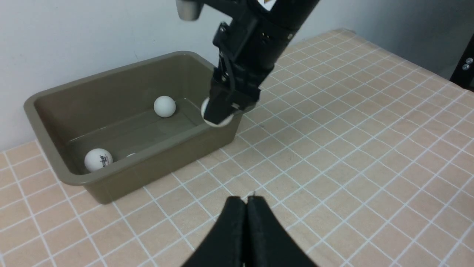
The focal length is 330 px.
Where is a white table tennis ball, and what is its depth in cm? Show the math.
Position in the image: (165, 105)
Edge pixels: (153, 106), (175, 106)
Apparent span = 175 − 153 = 22 px
Real span ≈ 4.0 cm
Depth = focal length × real span ÷ apparent span = 330 × 4.0 ÷ 22 = 60.0 cm
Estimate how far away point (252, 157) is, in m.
0.582
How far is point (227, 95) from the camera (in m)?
0.336
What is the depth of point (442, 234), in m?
0.474
